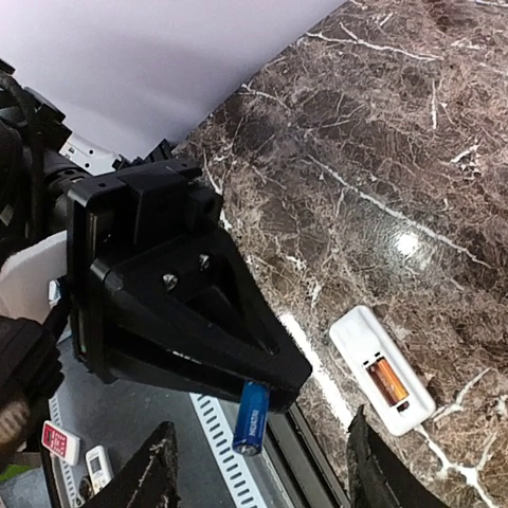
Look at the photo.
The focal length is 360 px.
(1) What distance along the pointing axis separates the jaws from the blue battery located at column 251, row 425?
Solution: approx. 15 millimetres
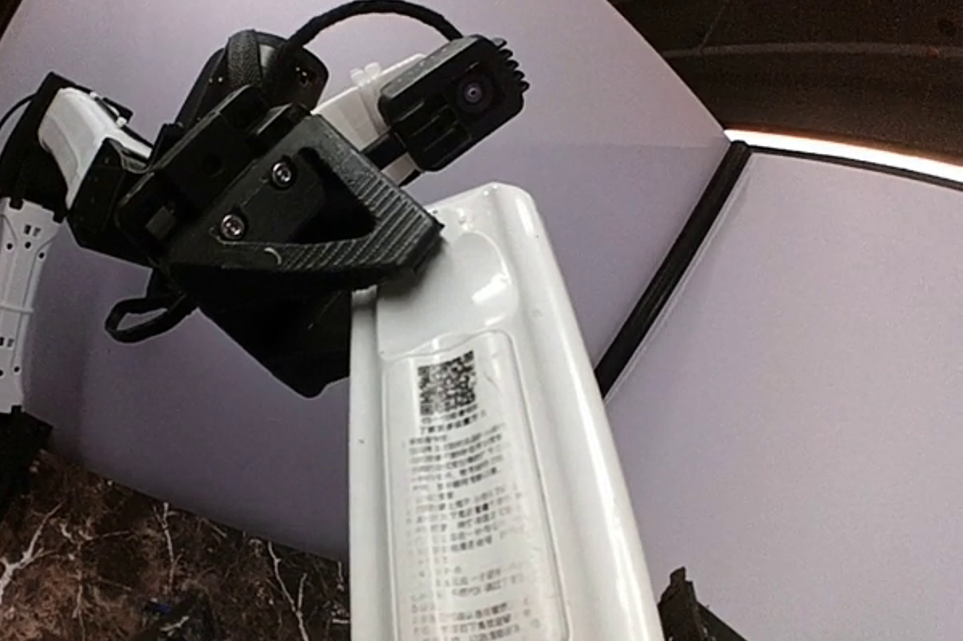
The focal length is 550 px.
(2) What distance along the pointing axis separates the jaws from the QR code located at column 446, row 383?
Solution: approx. 21 millimetres
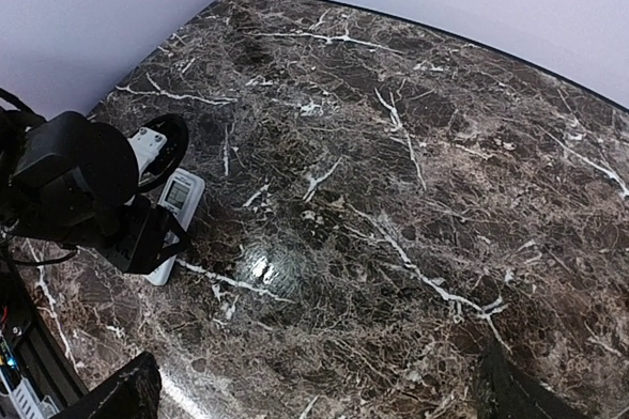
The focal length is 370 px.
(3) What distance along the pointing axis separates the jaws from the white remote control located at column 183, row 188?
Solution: approx. 305 millimetres
